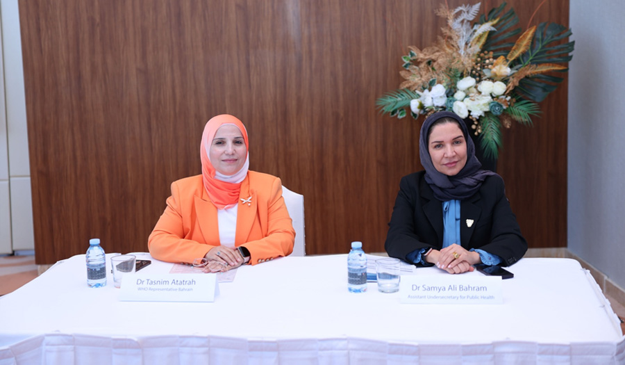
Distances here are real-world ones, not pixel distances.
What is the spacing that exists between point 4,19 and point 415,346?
16.4 ft

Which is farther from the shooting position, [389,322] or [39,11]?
[39,11]

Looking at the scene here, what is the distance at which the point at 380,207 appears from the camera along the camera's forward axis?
172 inches

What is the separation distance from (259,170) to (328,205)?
621mm

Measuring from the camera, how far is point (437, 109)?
3451 millimetres

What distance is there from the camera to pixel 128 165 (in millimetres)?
4262

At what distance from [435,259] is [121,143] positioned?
304 centimetres

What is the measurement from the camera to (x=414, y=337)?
1.35 metres

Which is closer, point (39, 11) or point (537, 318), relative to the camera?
point (537, 318)

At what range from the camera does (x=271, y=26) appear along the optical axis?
4.16 meters

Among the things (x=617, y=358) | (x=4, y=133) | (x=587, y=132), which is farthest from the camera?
(x=4, y=133)

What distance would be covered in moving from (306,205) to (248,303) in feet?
8.92

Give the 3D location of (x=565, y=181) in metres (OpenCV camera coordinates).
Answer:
(2.03, -0.01, 4.32)

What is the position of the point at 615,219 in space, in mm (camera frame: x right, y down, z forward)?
(1978, 240, 3518)

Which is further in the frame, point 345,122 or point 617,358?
point 345,122

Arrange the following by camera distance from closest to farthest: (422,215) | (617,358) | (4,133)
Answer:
(617,358), (422,215), (4,133)

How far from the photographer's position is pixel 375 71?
421 cm

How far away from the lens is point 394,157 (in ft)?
14.1

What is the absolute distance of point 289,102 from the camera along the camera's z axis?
13.9 feet

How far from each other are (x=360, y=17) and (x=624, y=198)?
2.24 metres

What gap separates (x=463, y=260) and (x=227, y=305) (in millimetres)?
858

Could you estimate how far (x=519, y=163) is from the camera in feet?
14.1

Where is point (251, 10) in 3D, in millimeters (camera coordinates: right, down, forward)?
(-467, -1319, 4145)
